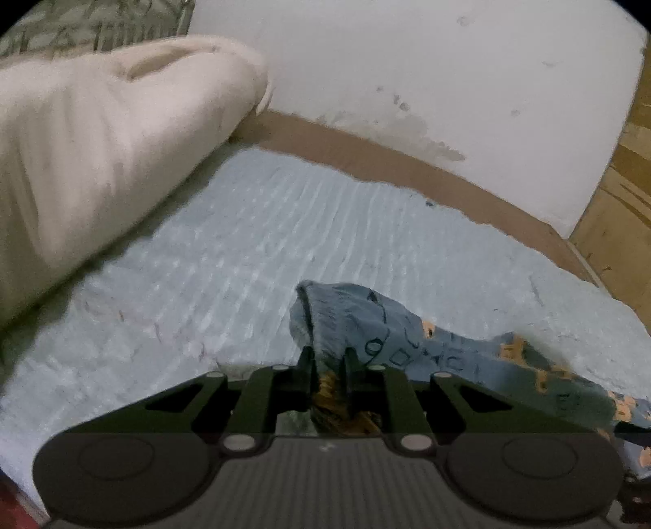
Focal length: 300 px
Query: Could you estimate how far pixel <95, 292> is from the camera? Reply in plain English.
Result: It's about 8.1 inches away.
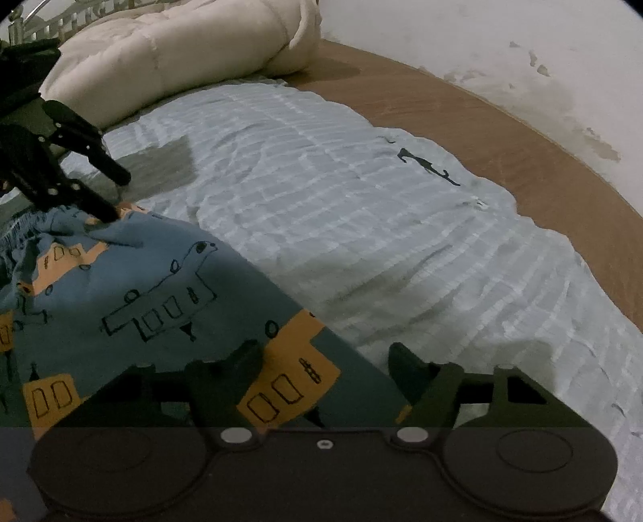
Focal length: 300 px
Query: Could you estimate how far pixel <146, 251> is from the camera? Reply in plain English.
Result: It's about 7.3 inches away.
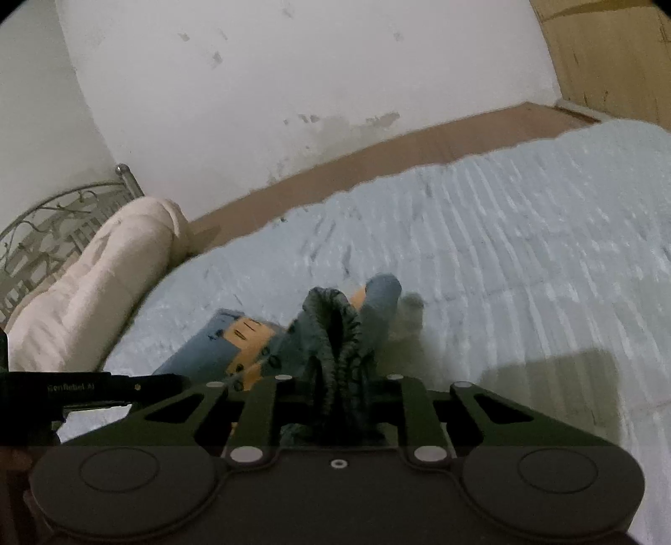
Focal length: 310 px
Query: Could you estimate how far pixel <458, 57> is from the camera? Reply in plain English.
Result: It's about 36.4 inches away.
